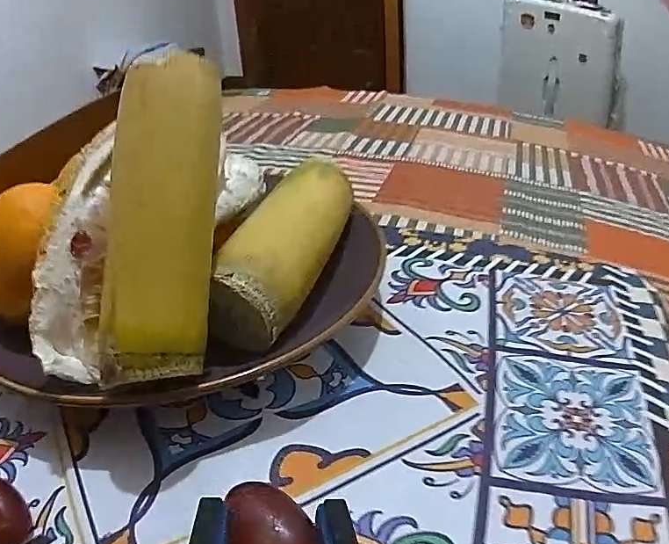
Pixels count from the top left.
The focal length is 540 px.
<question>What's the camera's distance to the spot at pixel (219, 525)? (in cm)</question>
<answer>about 9.9 centimetres</answer>
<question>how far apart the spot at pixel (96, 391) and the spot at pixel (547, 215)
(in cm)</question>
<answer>about 70.9 centimetres</answer>
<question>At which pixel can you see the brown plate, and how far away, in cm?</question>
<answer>(353, 296), 20.6 centimetres</answer>
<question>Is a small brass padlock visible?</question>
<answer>no</answer>
